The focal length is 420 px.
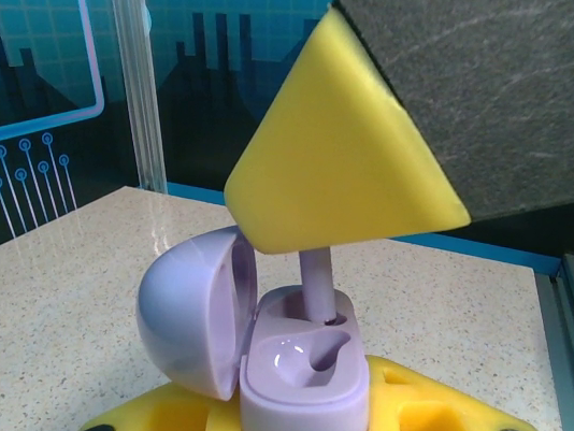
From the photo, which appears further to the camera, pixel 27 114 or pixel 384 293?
pixel 27 114

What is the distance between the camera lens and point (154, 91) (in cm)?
77.2

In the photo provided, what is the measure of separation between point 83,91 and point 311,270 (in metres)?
0.720

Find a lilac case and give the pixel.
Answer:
[302,386]

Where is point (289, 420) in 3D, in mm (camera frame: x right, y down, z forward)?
(0, 31, 61)

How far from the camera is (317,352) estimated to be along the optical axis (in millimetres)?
79

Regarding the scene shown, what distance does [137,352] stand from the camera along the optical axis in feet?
1.351

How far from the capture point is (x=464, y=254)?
620 millimetres

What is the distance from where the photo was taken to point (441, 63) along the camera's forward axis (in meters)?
0.055

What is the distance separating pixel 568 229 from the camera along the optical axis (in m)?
0.580

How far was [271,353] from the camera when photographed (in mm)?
76

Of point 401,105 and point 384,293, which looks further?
point 384,293

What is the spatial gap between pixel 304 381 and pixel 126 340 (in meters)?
0.404

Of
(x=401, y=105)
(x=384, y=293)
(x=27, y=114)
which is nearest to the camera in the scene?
(x=401, y=105)

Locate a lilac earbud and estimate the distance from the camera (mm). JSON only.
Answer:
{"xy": [316, 278], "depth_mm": 85}

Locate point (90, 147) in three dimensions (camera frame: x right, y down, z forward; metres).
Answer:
(-0.332, -0.114, 0.719)

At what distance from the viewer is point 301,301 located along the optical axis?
91mm

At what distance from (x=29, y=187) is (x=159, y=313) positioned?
2.201 ft

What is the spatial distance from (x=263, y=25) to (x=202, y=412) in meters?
0.668
